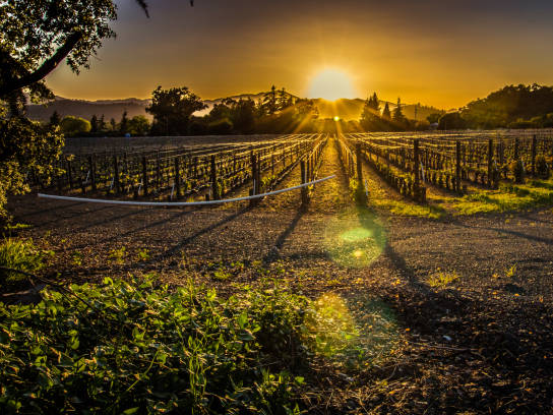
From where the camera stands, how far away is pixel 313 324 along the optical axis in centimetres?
370

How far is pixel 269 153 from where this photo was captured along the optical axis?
27.8m

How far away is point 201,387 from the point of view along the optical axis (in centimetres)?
218

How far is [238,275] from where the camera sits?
19.6 feet

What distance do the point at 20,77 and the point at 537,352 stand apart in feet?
29.0

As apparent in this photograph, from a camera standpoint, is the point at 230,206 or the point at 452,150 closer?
the point at 230,206

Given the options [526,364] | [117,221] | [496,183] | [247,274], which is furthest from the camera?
[496,183]

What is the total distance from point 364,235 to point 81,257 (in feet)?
19.1

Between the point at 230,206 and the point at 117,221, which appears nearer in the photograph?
the point at 117,221

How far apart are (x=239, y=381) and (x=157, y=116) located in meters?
76.0

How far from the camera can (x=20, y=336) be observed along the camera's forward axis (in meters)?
2.30

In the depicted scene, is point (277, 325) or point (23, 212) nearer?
point (277, 325)

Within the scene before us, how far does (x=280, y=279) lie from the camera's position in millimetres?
5649

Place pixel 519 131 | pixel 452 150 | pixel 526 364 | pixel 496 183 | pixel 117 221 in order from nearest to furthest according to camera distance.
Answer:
pixel 526 364 < pixel 117 221 < pixel 496 183 < pixel 452 150 < pixel 519 131

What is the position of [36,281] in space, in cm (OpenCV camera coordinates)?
(-356, 109, 576)

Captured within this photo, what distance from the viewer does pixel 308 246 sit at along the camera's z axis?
7694 millimetres

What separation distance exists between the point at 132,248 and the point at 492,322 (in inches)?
253

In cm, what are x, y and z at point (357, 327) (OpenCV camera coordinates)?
(82, 121, 386)

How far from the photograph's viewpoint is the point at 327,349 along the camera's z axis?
3355mm

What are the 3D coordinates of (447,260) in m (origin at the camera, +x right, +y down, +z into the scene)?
(2.81, 0.87, 6.19)

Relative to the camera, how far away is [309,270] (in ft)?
20.1

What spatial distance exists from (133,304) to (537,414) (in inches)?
113

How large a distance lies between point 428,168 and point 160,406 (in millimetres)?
24622
